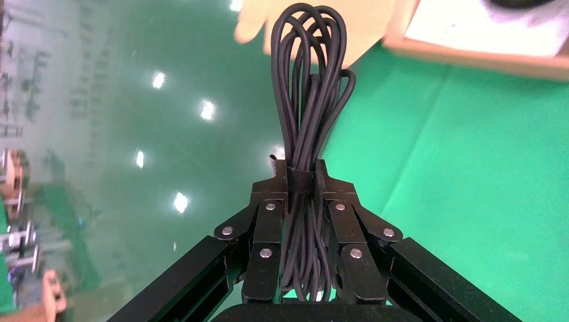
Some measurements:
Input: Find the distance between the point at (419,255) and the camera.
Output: 9.8 centimetres
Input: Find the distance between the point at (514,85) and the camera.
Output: 28.8 centimetres
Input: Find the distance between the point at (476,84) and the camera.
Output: 29.5 centimetres
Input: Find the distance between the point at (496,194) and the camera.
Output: 30.5 centimetres
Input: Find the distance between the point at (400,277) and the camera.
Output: 10.0 centimetres
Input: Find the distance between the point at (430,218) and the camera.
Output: 32.1 centimetres
